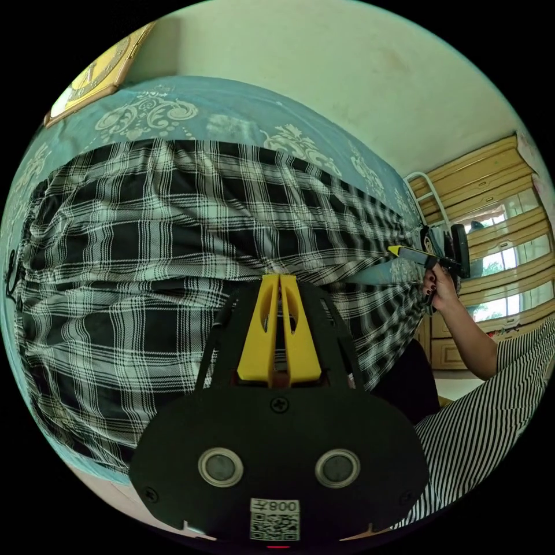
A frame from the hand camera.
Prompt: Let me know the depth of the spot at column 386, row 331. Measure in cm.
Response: About 29.0 cm.

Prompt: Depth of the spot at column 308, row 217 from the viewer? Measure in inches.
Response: About 9.6 in.

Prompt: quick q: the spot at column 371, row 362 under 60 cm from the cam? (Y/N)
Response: Y.

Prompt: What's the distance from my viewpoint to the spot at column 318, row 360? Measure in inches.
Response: About 2.7 in.

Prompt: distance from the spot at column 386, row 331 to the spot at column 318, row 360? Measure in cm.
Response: About 31.1 cm.

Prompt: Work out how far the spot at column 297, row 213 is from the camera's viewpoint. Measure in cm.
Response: About 23.5 cm.

